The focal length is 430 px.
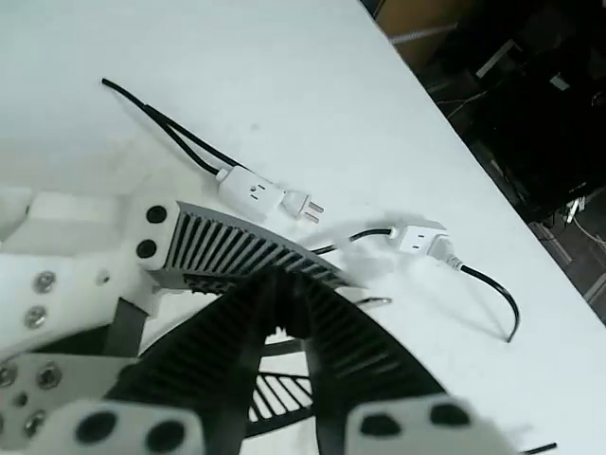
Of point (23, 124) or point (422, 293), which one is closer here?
point (23, 124)

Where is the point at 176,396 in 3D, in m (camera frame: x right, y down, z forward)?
(-0.026, 0.032, 0.082)

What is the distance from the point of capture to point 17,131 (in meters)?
0.307

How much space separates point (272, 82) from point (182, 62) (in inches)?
3.28

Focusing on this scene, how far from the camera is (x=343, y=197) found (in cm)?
38.9

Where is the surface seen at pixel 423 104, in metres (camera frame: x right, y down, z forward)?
(0.124, -0.139, 0.482)

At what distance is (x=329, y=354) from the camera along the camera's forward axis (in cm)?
9.3

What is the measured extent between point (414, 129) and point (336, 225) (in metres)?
0.161

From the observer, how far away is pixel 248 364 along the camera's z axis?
0.101 meters

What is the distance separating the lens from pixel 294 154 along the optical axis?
0.389 metres

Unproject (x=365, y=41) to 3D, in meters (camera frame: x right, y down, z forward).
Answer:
(0.058, -0.213, 0.489)

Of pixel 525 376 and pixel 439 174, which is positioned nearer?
pixel 525 376

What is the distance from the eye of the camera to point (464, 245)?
420mm

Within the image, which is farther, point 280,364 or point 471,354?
point 471,354

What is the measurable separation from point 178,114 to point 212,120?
0.093 ft

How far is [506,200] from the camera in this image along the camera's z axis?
18.45 inches

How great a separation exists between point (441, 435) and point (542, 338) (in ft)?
1.309

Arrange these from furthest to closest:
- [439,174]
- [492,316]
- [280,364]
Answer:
[439,174], [492,316], [280,364]

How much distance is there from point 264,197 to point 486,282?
211 mm

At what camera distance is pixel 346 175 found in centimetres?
40.0

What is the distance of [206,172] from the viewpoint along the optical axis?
0.349 meters

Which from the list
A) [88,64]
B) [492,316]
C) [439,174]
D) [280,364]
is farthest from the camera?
[439,174]

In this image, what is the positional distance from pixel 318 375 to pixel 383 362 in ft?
0.049
